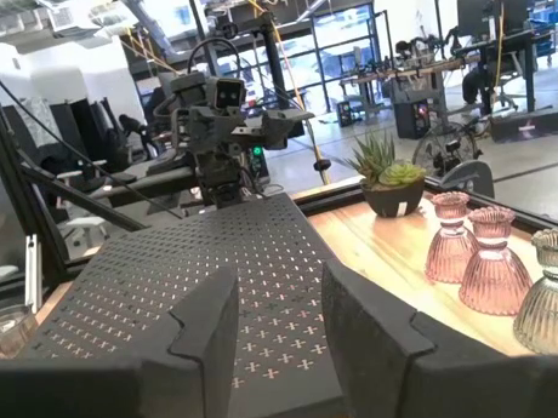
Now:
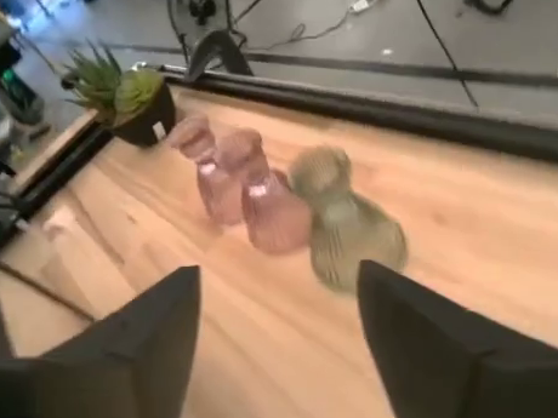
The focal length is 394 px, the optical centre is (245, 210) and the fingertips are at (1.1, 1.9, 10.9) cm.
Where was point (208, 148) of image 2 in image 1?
[457, 217]
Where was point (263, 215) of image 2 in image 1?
[483, 278]
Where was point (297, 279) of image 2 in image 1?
[495, 332]
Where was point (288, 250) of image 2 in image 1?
[493, 312]
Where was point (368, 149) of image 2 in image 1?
out of view
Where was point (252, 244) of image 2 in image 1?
[461, 299]
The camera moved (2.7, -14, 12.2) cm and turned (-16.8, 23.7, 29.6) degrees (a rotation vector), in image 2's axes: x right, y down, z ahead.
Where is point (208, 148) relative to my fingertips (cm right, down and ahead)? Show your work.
In image 1: (457, 217)
Lens distortion: small
Corrected for the turn = (457, 217) rotated by (16.8, -23.7, -29.6) degrees = (238, 46)
Shift in y = 46 − 148 = -102 px
Pixels from centre = 46 − 210 = -164 px
Depth = (focal length × move down − pixels from centre × move ahead) / shift = (394 × (-14) − (-164) × 12.2) / (-102) = (-5516 − (-2000.8)) / (-102) = -3515.2 / (-102) = 34.5 cm
Right of the camera = (x − centre x) × depth / focal length = (208 − 245) × 34.5 / 394 = -3.2 cm
Down from the camera = (y − centre y) × depth / focal length = (148 − 210) × 34.5 / 394 = -5.4 cm
Offset = (right, down, depth) − fingertips = (-3.2, -5.4, 34.5) − (1.1, 1.9, 10.9) = (-4.3, -7.3, 23.6) cm
Between the fingers? no
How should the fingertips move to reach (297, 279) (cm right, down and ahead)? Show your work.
In image 1: (495, 332)
Lens distortion: small
Corrected for the turn = (495, 332) rotated by (16.8, -23.7, -29.6) degrees = (304, 128)
Shift in y = 128 − 279 = -151 px
Pixels from centre = 128 − 210 = -82 px
Depth = (focal length × move down − pixels from centre × move ahead) / shift = (394 × (-14) − (-82) × 12.2) / (-151) = (-5516 − (-1000.4)) / (-151) = -4515.6 / (-151) = 29.9 cm
Right of the camera = (x − centre x) × depth / focal length = (297 − 245) × 29.9 / 394 = 3.9 cm
Down from the camera = (y − centre y) × depth / focal length = (279 − 210) × 29.9 / 394 = 5.2 cm
Offset = (right, down, depth) − fingertips = (3.9, 5.2, 29.9) − (1.1, 1.9, 10.9) = (2.8, 3.3, 19.0) cm
Between the fingers? no
